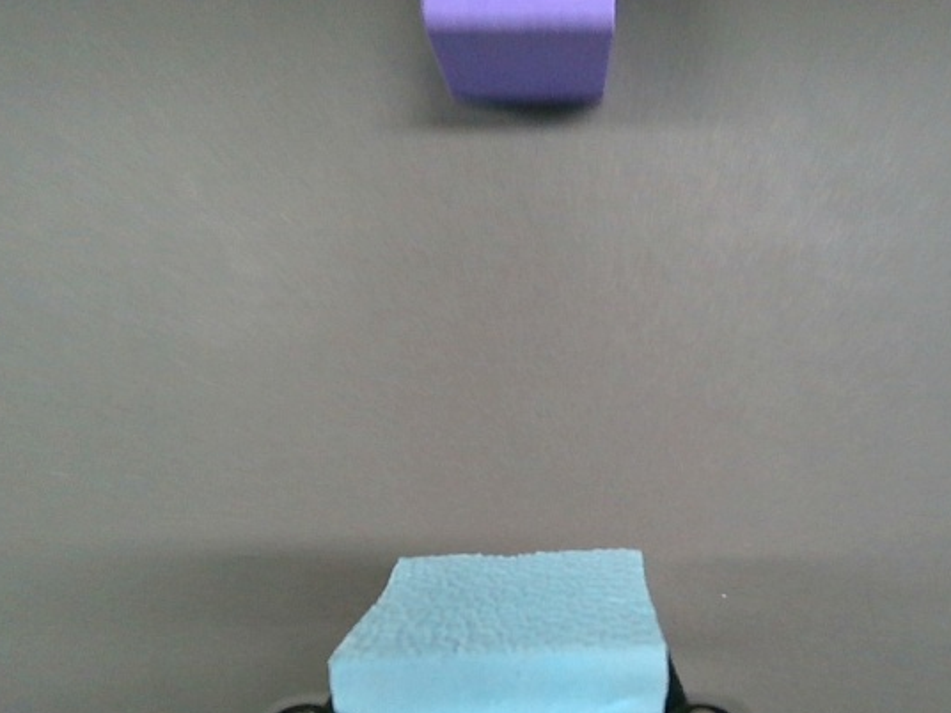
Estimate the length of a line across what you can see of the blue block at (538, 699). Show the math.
True size: about 5.9 cm
Endpoints: (334, 699), (664, 699)
Size in pixels = 664 - 334 = 330 px
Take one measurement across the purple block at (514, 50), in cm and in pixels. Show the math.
True size: about 6.0 cm
Endpoints: (435, 50), (609, 50)
Size in pixels = 609 - 435 = 174 px
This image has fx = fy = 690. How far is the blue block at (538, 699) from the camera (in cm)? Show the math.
Depth = focal length * true size / size in pixels = 690 * 5.9 / 330 = 12.3 cm
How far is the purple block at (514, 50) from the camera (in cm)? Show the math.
Depth = focal length * true size / size in pixels = 690 * 6.0 / 174 = 23.8 cm
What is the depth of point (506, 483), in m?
0.28
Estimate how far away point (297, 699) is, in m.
0.29
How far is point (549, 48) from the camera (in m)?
0.23
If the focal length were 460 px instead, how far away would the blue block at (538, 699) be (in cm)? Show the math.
Depth = focal length * true size / size in pixels = 460 * 5.9 / 330 = 8.2 cm
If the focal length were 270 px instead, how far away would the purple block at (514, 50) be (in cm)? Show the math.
Depth = focal length * true size / size in pixels = 270 * 6.0 / 174 = 9.3 cm
